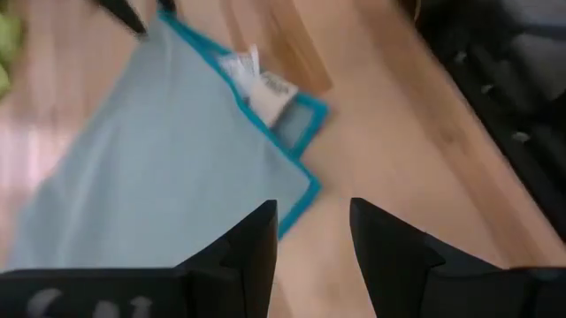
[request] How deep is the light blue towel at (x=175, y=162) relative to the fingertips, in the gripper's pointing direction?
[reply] 10.4 cm.
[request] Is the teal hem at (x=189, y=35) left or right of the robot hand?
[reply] Left.
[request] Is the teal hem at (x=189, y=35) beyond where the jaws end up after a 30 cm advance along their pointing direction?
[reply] No.
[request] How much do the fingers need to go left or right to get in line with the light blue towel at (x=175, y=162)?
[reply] Left by 9.3 cm.
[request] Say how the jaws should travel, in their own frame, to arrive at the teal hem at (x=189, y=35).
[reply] Left by 9.2 cm, then up by 7.3 cm, then forward by 16.5 cm.
